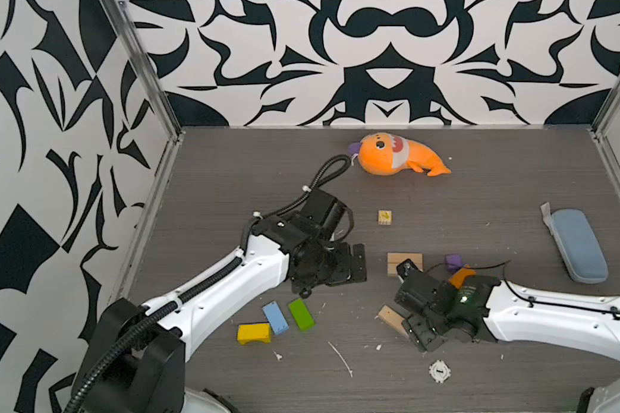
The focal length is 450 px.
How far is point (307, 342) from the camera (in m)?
0.872
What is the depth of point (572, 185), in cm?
112.7
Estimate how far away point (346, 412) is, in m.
0.791
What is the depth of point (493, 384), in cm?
82.0
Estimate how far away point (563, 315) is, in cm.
51.7
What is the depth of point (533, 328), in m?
0.543
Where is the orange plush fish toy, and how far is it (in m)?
(377, 154), 1.073 m
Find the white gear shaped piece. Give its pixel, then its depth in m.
(439, 370), 0.833 m
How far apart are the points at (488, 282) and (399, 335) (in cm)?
33.5
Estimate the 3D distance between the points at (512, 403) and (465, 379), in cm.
8.9
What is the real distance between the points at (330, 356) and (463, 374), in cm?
25.0
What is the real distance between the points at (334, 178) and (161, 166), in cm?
67.6
